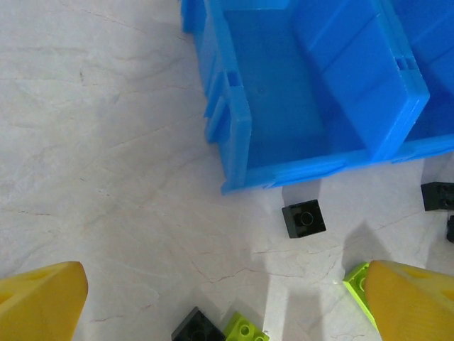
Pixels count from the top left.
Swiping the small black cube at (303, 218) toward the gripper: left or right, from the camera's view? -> left
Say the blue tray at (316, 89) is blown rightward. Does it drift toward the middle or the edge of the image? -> the edge
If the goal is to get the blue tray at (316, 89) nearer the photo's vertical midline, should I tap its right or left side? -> right
